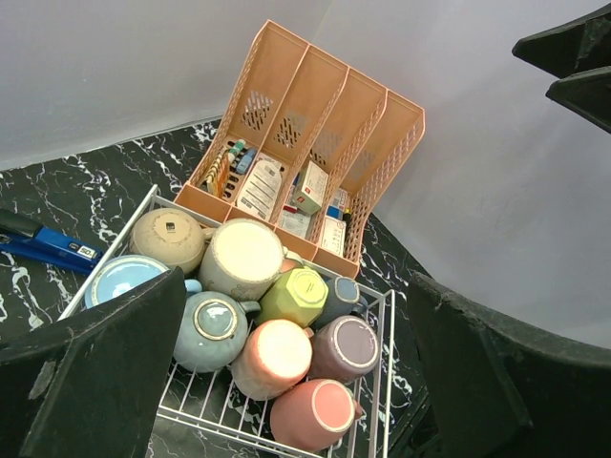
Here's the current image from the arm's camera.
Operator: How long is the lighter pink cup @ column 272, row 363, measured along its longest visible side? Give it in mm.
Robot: 115 mm
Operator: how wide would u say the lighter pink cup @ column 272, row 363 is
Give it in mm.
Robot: 80 mm
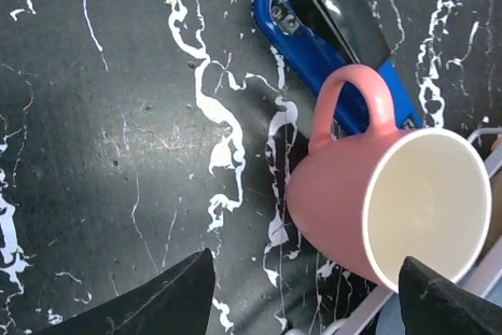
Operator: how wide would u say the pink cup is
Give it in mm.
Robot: 112 mm
